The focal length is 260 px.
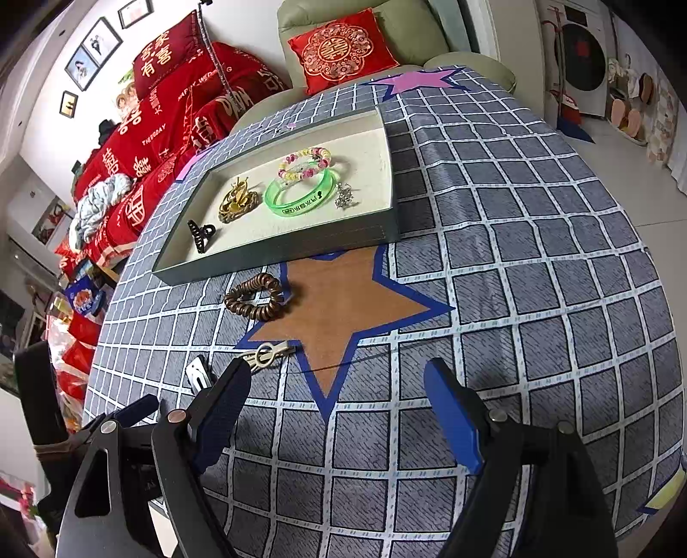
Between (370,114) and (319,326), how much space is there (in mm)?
276

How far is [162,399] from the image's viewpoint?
0.212 meters

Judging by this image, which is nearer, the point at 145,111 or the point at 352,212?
the point at 352,212

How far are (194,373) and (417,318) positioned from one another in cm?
19.3

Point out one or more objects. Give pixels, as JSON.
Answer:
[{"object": "spiral tie", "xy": [256, 298]}, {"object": "sofa cushion", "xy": [341, 50]}, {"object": "washing machine", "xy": [580, 56]}]

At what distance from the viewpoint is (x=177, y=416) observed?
0.230 feet

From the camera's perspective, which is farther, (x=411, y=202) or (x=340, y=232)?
(x=411, y=202)

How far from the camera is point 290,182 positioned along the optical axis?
287 mm

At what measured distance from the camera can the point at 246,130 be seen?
52.9 cm

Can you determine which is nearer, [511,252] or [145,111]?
[511,252]

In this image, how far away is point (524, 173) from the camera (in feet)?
0.610

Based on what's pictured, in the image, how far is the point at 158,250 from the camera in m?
0.374

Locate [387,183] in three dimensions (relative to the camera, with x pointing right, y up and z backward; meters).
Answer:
(0.049, 0.106, -0.236)

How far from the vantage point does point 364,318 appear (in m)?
0.177

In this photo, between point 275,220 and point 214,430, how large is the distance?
228mm

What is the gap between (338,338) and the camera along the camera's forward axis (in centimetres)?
17.8

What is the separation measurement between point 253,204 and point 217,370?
193mm

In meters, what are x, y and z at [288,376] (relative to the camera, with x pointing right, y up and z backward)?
(-0.033, -0.058, -0.177)
